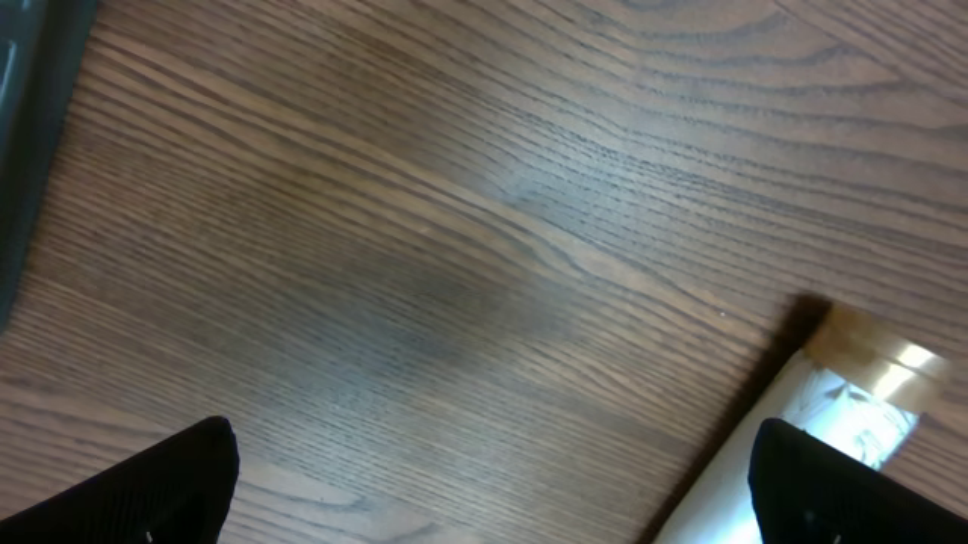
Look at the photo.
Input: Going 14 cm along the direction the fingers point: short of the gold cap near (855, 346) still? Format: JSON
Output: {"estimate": false}
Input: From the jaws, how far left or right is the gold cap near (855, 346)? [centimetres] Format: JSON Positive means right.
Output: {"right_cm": 15.7}
